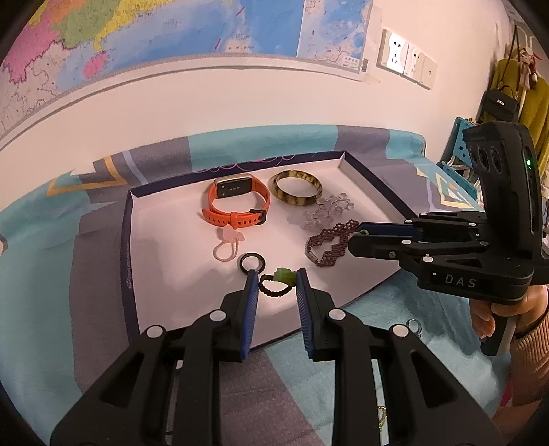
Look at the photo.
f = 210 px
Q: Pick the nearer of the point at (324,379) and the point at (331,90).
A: The point at (324,379) is the nearer one.
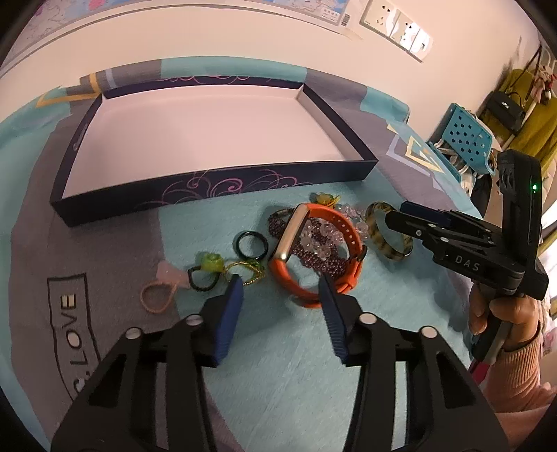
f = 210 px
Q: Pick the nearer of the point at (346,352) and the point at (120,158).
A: The point at (346,352) is the nearer one.
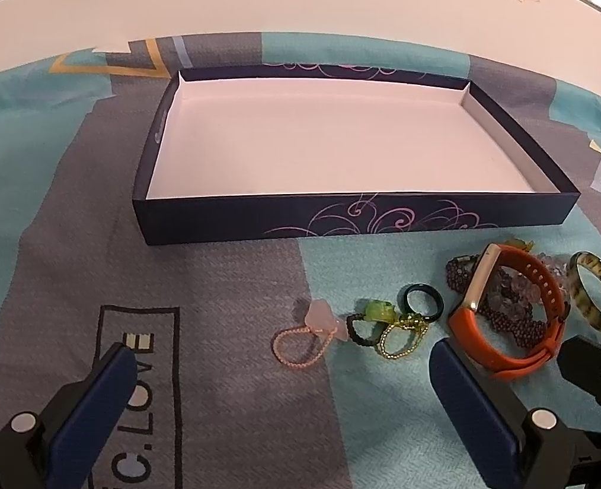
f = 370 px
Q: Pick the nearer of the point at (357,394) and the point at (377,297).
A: The point at (357,394) is the nearer one.
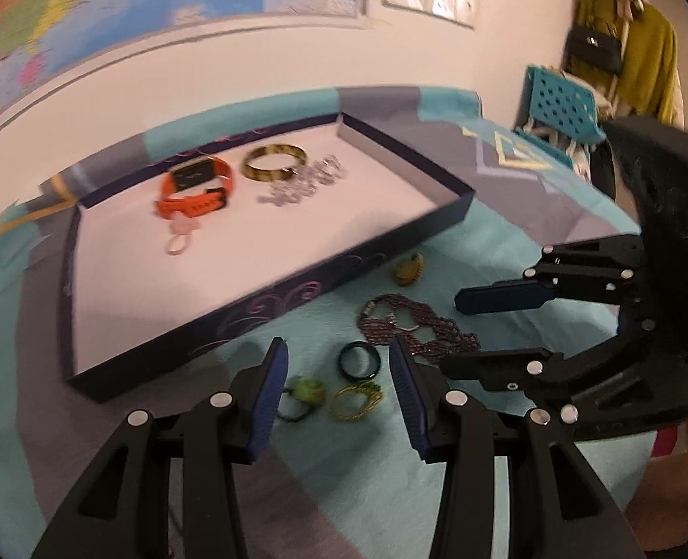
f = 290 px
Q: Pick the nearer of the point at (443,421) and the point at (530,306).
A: The point at (443,421) is the nearer one.
